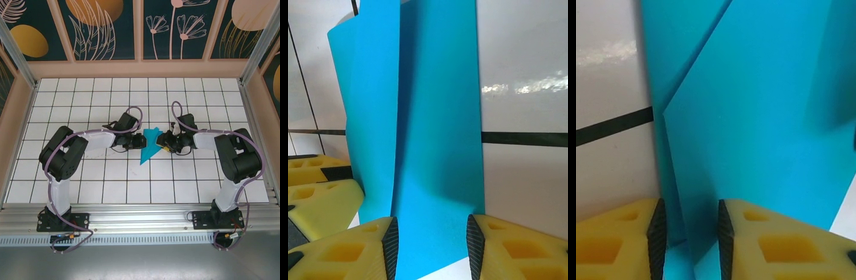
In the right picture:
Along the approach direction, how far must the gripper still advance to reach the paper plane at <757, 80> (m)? 0.029 metres in the pointing direction.
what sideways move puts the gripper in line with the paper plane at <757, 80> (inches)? That's 0.8 inches right.
